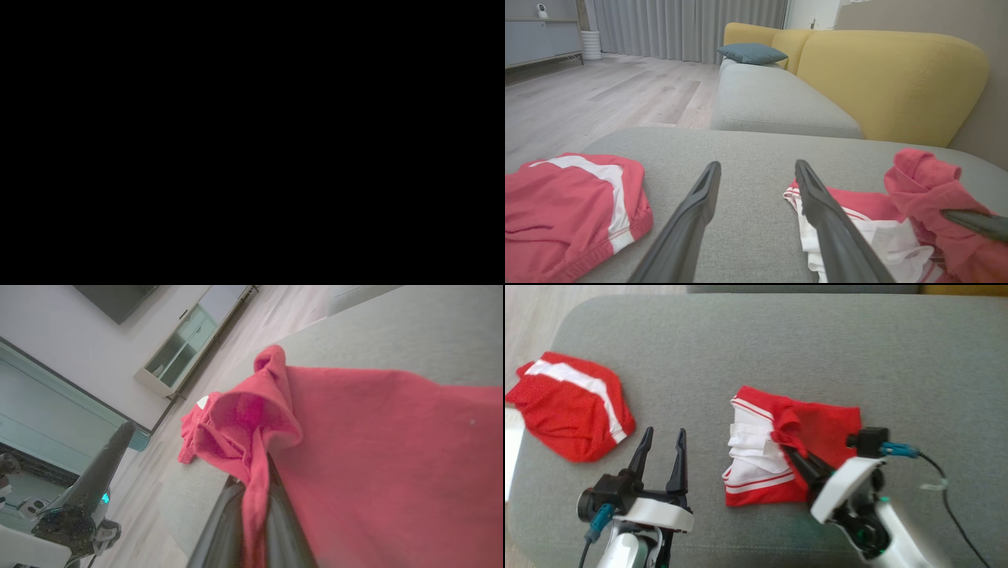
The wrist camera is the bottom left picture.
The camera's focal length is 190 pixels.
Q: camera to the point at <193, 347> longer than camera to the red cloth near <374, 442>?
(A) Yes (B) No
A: A
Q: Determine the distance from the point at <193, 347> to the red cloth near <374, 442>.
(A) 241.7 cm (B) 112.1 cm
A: A
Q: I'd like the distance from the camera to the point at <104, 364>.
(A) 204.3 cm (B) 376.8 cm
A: A
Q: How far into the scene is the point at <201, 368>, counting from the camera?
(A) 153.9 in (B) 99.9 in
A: B
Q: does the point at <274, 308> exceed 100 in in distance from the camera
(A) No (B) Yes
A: A
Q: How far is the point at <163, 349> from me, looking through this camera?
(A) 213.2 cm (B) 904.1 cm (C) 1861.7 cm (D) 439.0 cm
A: A
